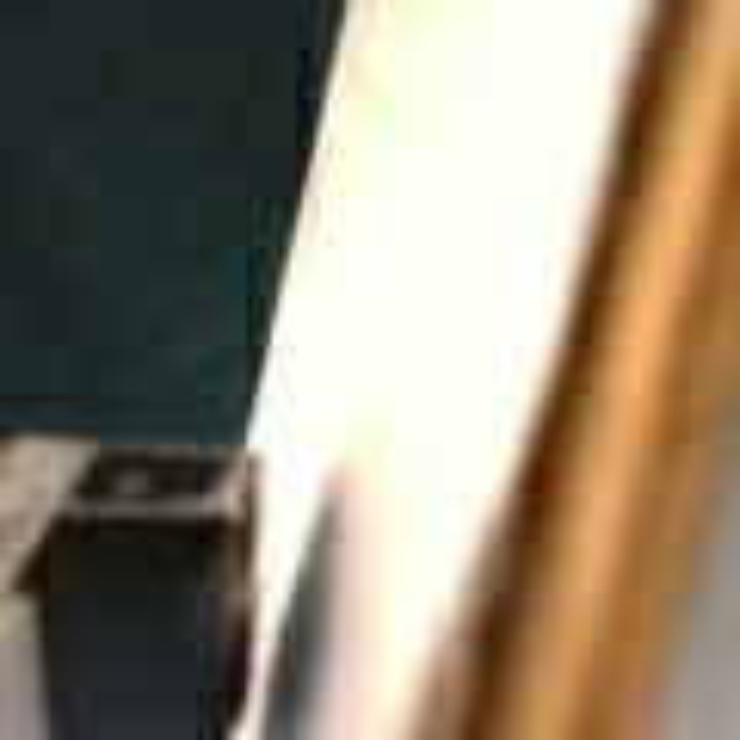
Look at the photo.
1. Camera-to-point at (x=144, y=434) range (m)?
0.552
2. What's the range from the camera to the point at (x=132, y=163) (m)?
0.481
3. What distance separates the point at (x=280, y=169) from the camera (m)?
0.468
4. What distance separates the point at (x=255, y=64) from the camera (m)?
0.448
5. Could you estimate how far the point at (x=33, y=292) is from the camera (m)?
0.522
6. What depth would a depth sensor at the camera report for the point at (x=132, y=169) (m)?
0.483
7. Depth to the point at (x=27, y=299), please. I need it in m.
0.524
